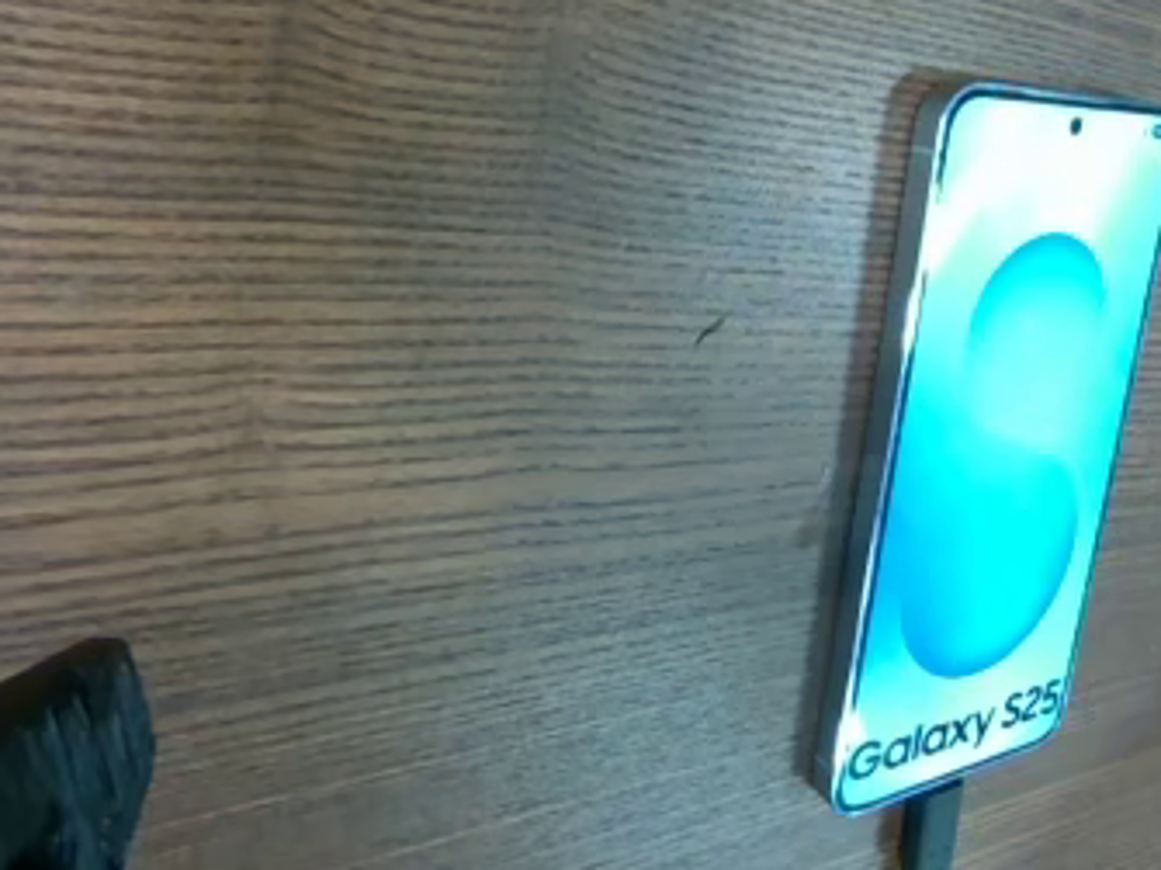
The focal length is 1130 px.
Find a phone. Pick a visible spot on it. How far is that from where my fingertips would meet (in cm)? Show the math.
Where the fingertips would meet: at (696, 702), depth ≈ 9.5 cm
Phone: at (1041, 168), depth ≈ 20.7 cm
Ahead = object depth - fingertip depth = 20.7 - 9.5 = 11.2 cm
Right of the fingertips ≈ 6.2 cm
Down from the fingertips ≈ -5.9 cm
Straight-line distance = √(ahead² + right² + down²) = √(11.2² + 6.2² + (-5.9)²) = 14.1 cm
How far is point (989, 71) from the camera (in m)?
0.205
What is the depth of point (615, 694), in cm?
19.0
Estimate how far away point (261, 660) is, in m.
0.152
